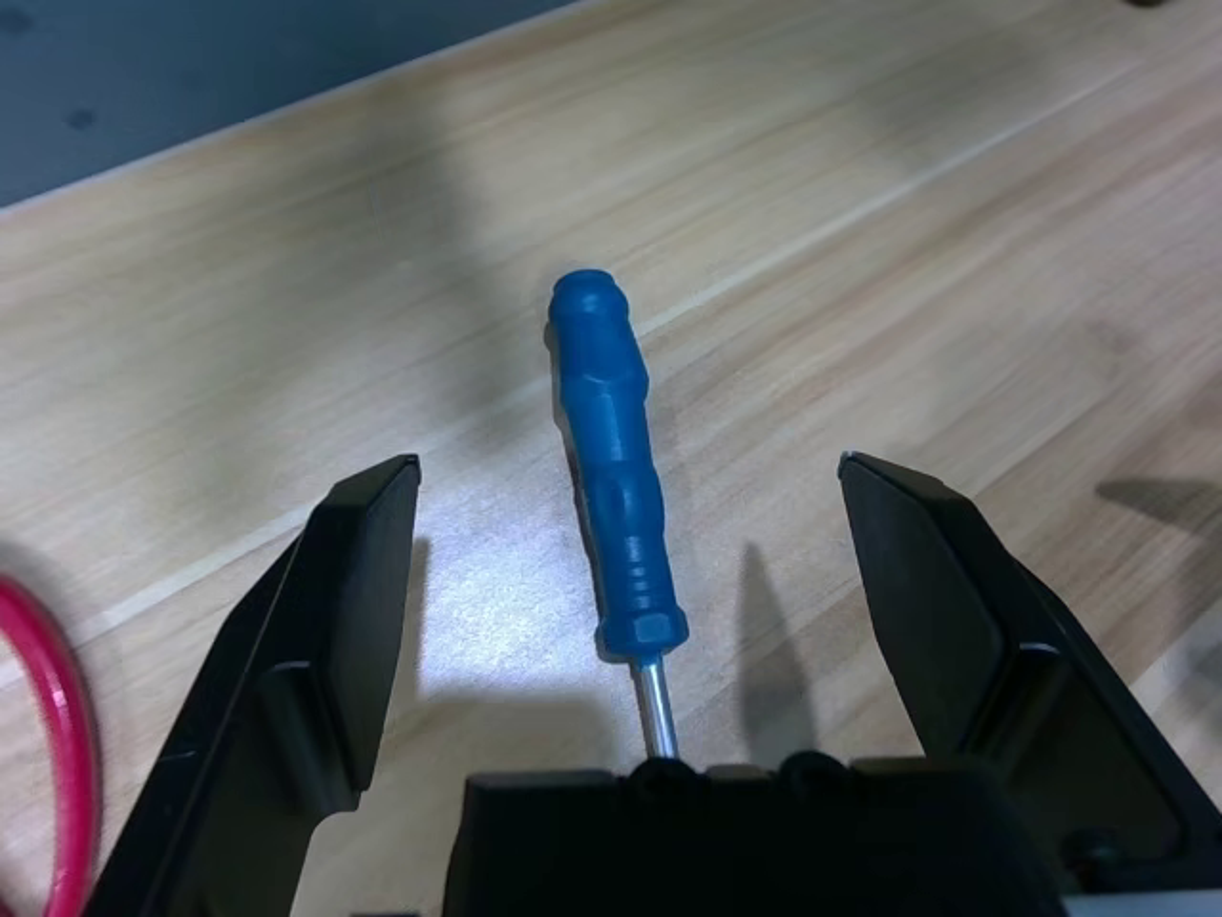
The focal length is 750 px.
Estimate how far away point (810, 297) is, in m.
0.212
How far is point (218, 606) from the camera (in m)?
0.161
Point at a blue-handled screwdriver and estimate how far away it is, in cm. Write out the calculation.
Location: (600, 363)
Edge pixels: (587, 519), (664, 507)
Size in pixels = √((664 − 587)² + (519 − 507)²) = 78 px
True size ≈ 1.8 cm
Distance from the camera = focal length × true size / size in pixels = 750 × 1.8 / 78 = 17.3 cm
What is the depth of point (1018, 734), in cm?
8.5
